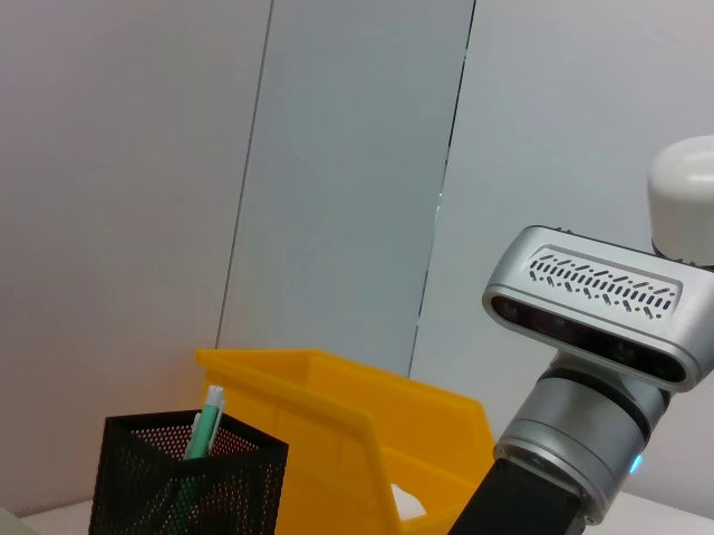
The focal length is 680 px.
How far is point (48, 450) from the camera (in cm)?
49.0
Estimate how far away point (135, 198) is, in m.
0.515
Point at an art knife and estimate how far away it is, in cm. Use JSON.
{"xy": [203, 430], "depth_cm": 39.4}
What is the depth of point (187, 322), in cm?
58.0
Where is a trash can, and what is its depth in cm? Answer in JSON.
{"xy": [335, 446], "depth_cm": 45.3}
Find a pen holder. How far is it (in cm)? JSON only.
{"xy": [184, 482], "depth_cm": 32.7}
